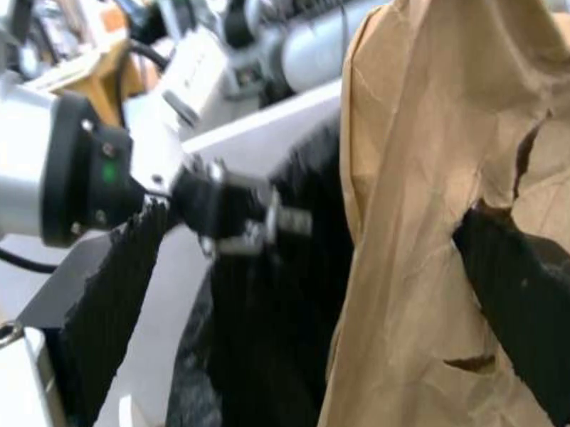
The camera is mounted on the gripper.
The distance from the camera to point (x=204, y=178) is 22.0 centimeters.
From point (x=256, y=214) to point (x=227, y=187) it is 2.8 centimeters.
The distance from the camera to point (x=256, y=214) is 23.9 centimeters.
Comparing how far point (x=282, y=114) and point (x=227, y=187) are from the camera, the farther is point (x=282, y=114).
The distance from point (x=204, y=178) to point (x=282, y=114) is 29.7 centimeters.
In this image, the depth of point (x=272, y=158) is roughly 52.2 centimeters.
